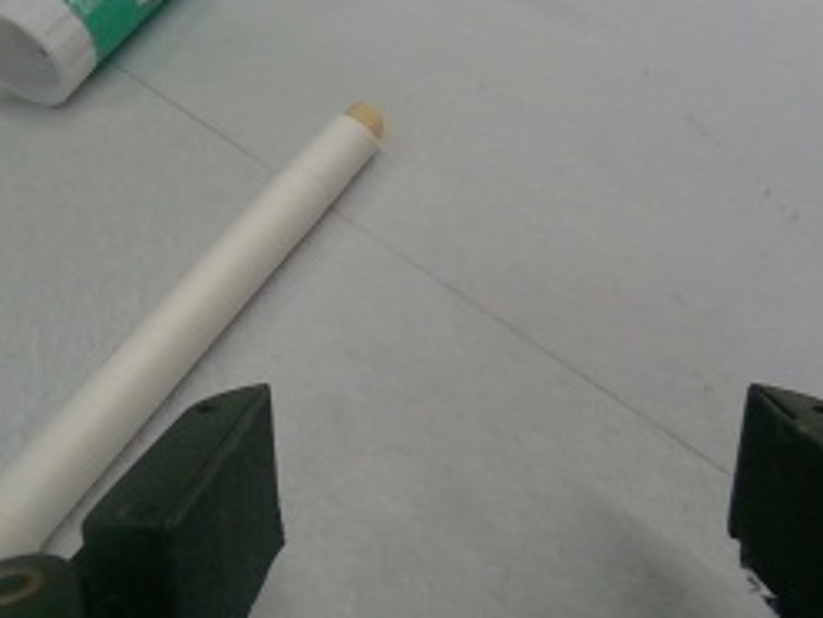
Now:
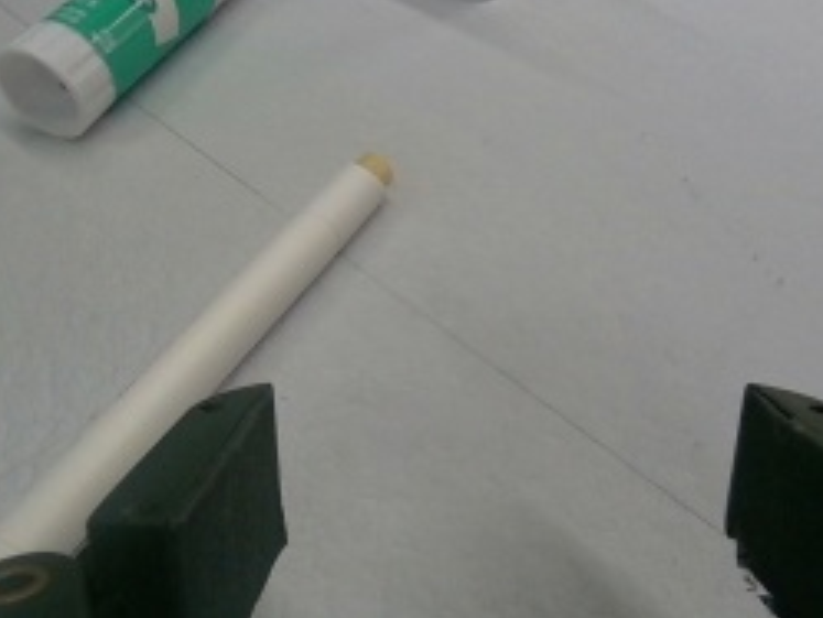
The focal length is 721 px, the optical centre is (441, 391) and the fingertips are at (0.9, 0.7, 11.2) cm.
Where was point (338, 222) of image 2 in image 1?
[327, 176]
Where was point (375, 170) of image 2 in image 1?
[364, 120]
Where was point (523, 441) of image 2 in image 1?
[525, 391]
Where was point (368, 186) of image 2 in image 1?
[358, 138]
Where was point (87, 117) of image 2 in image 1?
[69, 82]
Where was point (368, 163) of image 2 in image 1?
[357, 114]
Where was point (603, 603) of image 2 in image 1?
[610, 553]
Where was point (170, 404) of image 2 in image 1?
[157, 368]
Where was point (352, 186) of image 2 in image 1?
[340, 139]
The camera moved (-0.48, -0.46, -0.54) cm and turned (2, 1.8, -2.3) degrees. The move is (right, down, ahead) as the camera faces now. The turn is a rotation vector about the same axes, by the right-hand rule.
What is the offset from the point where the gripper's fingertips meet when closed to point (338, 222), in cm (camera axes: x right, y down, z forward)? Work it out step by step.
Match in image 1: (327, 176)
Lens distortion: small
Corrected for the turn = (327, 176) rotated by (-2, -1.8, 2.3) degrees = (313, 197)
Shift in x = 313 - 338 = -25 px
Pixels from centre = 313 - 441 = -128 px
Depth = (focal length * move right - pixels from centre * move ahead) / shift = (721 * (-0.48) - (-128) * (-0.54)) / (-25) = (-346.08 - 69.12) / (-25) = -415.2 / (-25) = 16.6 cm
Right of the camera = (x - centre x) * depth / focal length = (338 - 441) * 16.6 / 721 = -2.4 cm
Down from the camera = (y - centre y) * depth / focal length = (222 - 391) * 16.6 / 721 = -3.9 cm
Offset = (right, down, depth) - fingertips = (-2.4, -3.9, 16.6) - (0.9, 0.7, 11.2) = (-3.3, -4.6, 5.4) cm
Is that point where the fingertips would close? no
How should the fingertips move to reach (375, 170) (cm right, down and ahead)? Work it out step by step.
Match in image 1: (364, 120)
Lens distortion: small
Corrected for the turn = (364, 120) rotated by (-2, -1.8, 2.3) degrees = (352, 144)
Shift in y = 144 - 170 = -26 px
Pixels from centre = 144 - 391 = -247 px
Depth = (focal length * move down - pixels from centre * move ahead) / shift = (721 * (-0.46) - (-247) * (-0.54)) / (-26) = (-331.66 - 133.38) / (-26) = -465.04 / (-26) = 17.9 cm
Right of the camera = (x - centre x) * depth / focal length = (375 - 441) * 17.9 / 721 = -1.6 cm
Down from the camera = (y - centre y) * depth / focal length = (170 - 391) * 17.9 / 721 = -5.5 cm
Offset = (right, down, depth) - fingertips = (-1.6, -5.5, 17.9) - (0.9, 0.7, 11.2) = (-2.5, -6.2, 6.7) cm
Is that point where the fingertips would close? no
